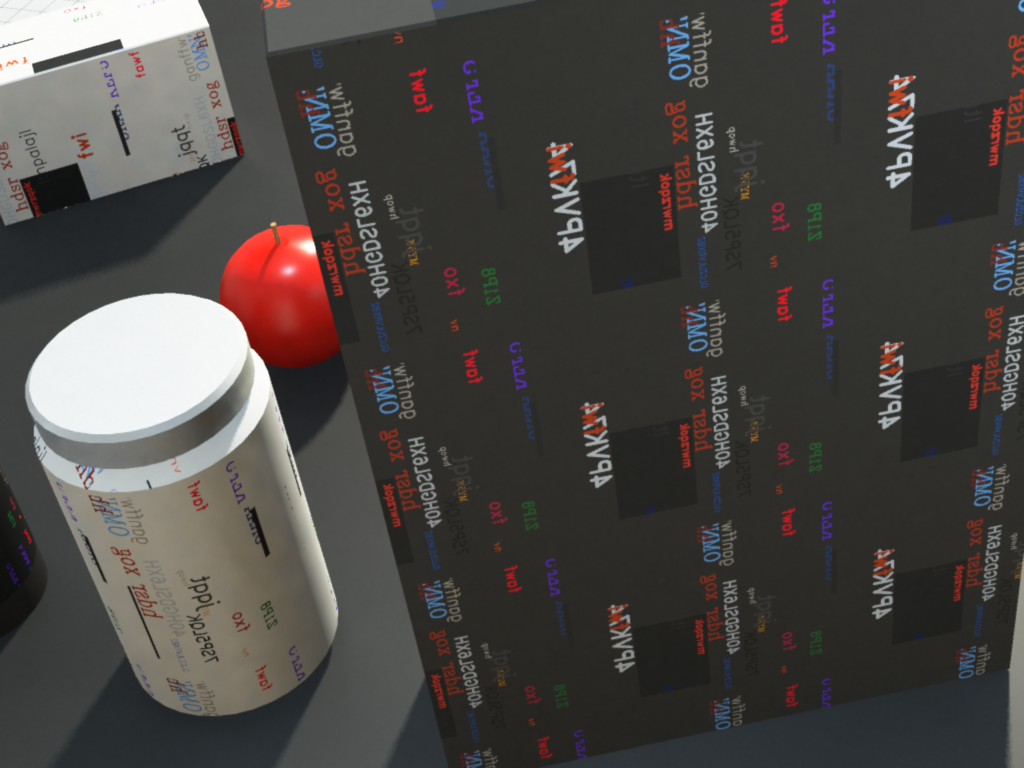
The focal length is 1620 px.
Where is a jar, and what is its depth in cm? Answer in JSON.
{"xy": [184, 501], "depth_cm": 50.6}
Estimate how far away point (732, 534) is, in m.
0.49
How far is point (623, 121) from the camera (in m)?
0.39
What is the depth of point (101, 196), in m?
0.85
